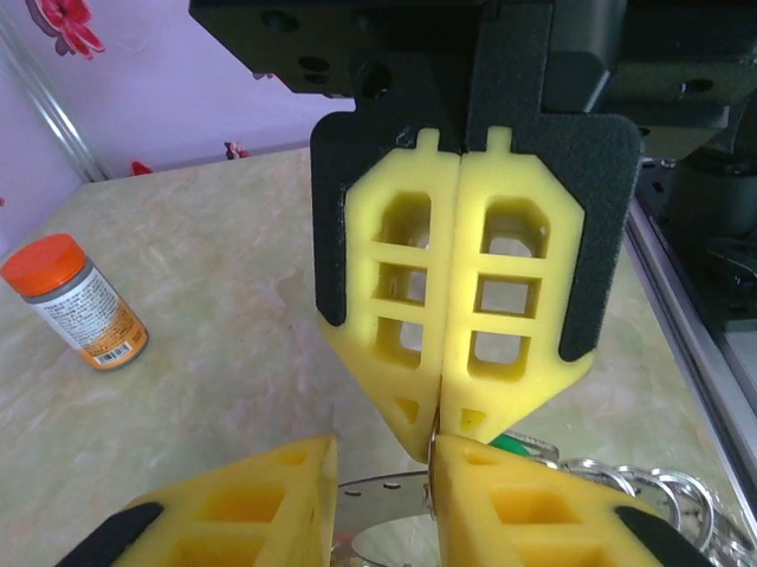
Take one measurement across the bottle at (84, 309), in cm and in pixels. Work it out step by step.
Actual span ≈ 11.6 cm
Edge pixels: (27, 246), (131, 361)
Span in pixels = √((131 - 27)² + (361 - 246)²) = 155 px
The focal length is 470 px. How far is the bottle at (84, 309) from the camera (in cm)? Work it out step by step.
Distance from the camera = focal length · actual span / span in pixels = 470 · 11.6 / 155 = 35.2 cm
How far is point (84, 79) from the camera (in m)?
0.662
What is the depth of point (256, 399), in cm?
33.4
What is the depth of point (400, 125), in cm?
7.6
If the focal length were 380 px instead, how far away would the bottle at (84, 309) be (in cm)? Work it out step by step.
Distance from the camera = focal length · actual span / span in pixels = 380 · 11.6 / 155 = 28.4 cm
